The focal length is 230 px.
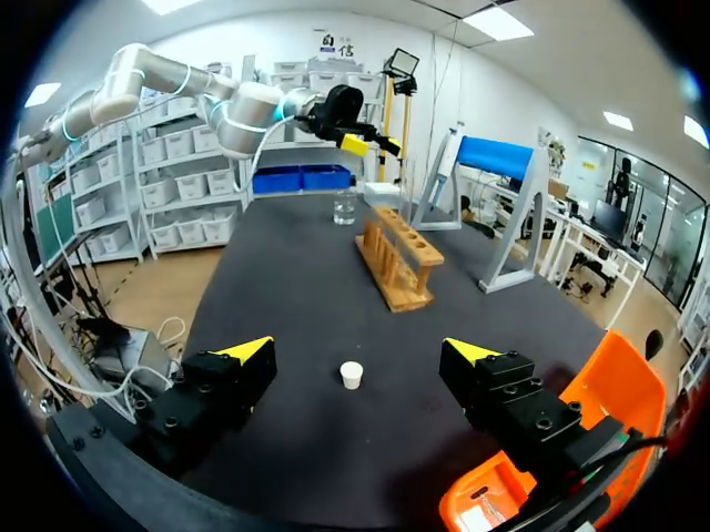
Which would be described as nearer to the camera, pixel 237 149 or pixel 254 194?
pixel 237 149

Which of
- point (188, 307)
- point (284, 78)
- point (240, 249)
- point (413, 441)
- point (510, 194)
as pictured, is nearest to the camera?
point (413, 441)

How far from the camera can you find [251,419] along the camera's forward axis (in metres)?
0.172

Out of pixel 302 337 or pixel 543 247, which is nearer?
pixel 302 337

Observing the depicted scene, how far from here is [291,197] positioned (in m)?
0.863

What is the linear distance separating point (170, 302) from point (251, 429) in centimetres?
173.5

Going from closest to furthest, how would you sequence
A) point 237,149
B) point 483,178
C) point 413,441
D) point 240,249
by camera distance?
point 413,441 < point 237,149 < point 240,249 < point 483,178

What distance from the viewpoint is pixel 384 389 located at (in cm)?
21.9

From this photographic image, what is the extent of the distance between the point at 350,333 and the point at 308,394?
10.2cm

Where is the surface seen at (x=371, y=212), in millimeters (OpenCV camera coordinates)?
(35, -152, 741)

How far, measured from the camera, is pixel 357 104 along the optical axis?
0.365m

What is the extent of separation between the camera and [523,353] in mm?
248

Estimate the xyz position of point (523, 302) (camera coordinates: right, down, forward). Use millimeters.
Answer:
(299, 78, 350)

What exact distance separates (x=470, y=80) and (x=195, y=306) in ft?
12.805

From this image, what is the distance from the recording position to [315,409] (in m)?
0.194

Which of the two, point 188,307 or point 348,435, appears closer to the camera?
point 348,435

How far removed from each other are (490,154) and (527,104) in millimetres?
4110

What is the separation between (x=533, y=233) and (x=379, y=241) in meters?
0.315

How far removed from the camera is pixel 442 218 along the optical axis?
2.379 ft

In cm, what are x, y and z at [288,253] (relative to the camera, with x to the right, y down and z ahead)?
(-14.7, -1.3, 47.2)

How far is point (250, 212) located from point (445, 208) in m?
2.826

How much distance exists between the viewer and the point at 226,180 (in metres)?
1.751

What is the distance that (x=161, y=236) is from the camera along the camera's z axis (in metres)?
1.654
